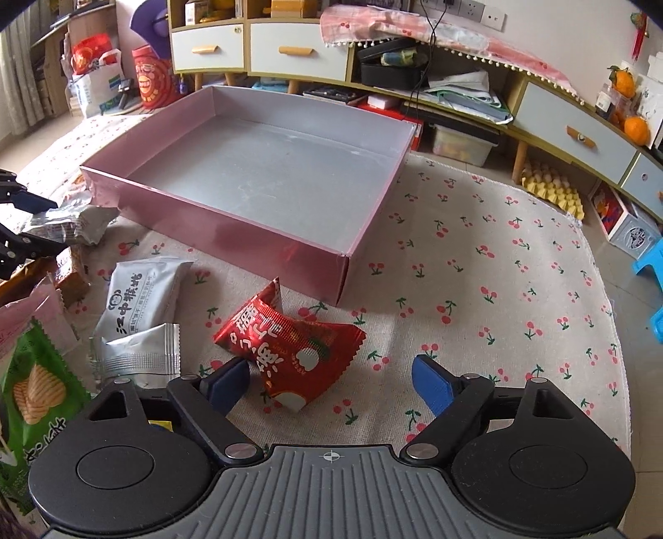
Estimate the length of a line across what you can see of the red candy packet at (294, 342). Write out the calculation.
Actual span ~ 5.8 cm
Edges: (249, 298), (335, 382)
Span in pixels = sqrt((335 - 249)**2 + (382 - 298)**2) = 120 px
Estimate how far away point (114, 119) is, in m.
0.35
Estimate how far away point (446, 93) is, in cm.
75.9
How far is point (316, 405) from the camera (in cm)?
14.8
